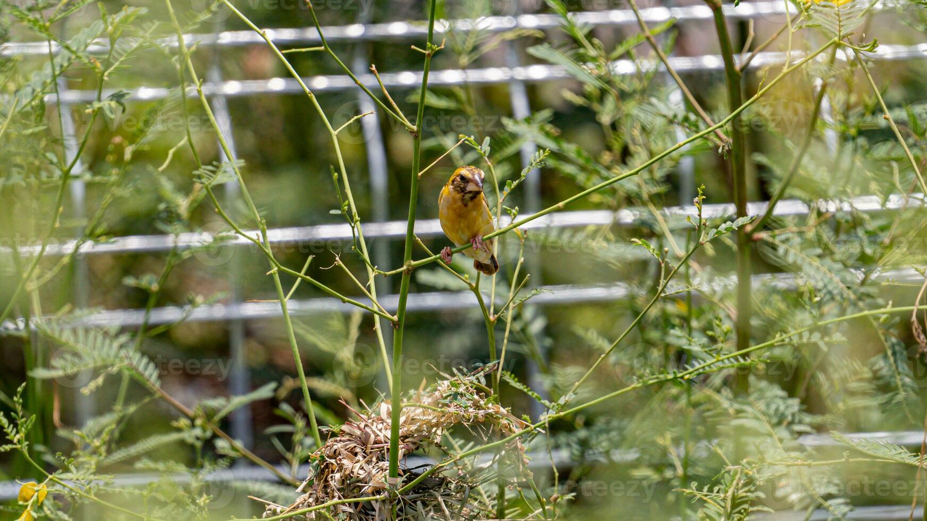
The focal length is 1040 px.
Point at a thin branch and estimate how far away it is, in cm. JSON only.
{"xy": [626, 175], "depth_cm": 88.4}
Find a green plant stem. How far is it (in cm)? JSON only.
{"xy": [643, 383], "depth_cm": 98.6}
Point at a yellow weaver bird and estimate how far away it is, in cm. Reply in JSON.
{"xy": [467, 218], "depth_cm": 126.2}
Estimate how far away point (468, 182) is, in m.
1.22
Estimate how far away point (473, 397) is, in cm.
102.2
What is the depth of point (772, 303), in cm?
147.2
